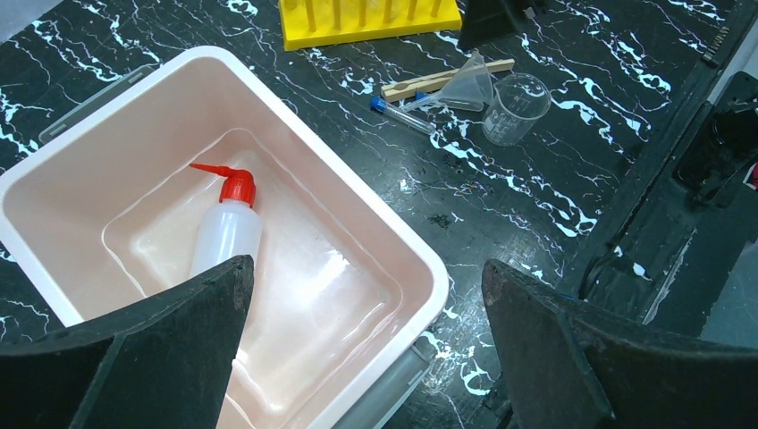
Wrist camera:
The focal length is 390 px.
If you swept your gaze across the photo from one side edge to the other, which edge, left or right, should you start from to reach the white bottle at (230, 225) as early as possible? left
From the wrist camera's view, which side of the white bottle at (230, 225) faces toward the gripper: right or left? right
